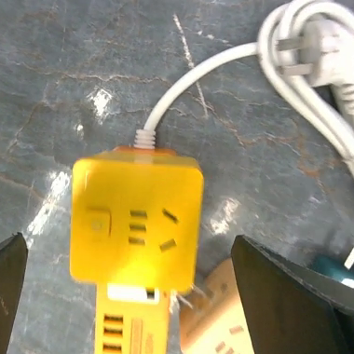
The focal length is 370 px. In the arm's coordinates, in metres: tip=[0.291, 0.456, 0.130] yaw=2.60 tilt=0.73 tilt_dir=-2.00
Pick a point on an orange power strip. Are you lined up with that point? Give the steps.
Orange power strip: at (129, 347)
Spot straight below the gripper: (133, 234)
Offset right in the picture ≈ -0.011 m
Offset up in the picture ≈ -0.095 m
Picture right, in the arm's axes = (cos(yaw), sin(yaw)) = (cos(2.60), sin(2.60)) = (-0.857, 0.516)
Picture up, in the arm's axes = (-sin(yaw), cos(yaw)) = (-0.516, -0.857)
Move = offset right * picture right + offset up * picture up = -0.011 * (-0.857, 0.516) + (-0.095) * (-0.516, -0.857) = (0.058, 0.076) m
New position = tip + move = (0.291, 0.456) + (0.058, 0.076) = (0.349, 0.532) m
Distance to move = sqrt(0.058^2 + 0.076^2) = 0.096 m
Lined up (within 0.02 m)? 0.096 >= 0.02, so no
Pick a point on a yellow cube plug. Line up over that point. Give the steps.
Yellow cube plug: at (136, 217)
Spot straight below the gripper: (133, 234)
Offset right in the picture ≈ 0.001 m
Offset up in the picture ≈ 0.009 m
Picture right, in the arm's axes = (cos(yaw), sin(yaw)) = (cos(2.60), sin(2.60)) = (-0.857, 0.516)
Picture up, in the arm's axes = (-sin(yaw), cos(yaw)) = (-0.516, -0.857)
Move = offset right * picture right + offset up * picture up = 0.001 * (-0.857, 0.516) + 0.009 * (-0.516, -0.857) = (-0.006, -0.007) m
New position = tip + move = (0.291, 0.456) + (-0.006, -0.007) = (0.285, 0.449) m
Distance to move = sqrt((-0.006)^2 + (-0.007)^2) = 0.009 m
Lined up before the move (within 0.02 m)? 0.009 < 0.02, so yes
